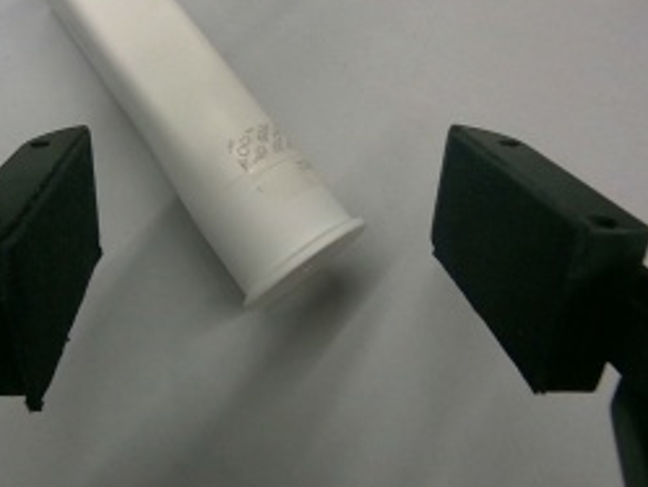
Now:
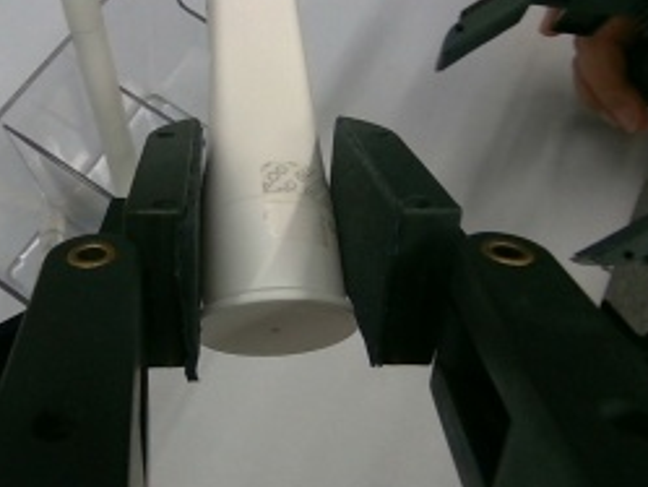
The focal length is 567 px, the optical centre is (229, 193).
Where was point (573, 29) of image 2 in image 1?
moved
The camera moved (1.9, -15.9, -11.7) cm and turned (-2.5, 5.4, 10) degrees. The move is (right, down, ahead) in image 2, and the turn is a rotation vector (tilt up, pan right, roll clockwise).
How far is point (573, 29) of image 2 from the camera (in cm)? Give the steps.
Same point in image 1: it moved, so can't triangulate
Depth by eye ≈ 24.7 cm
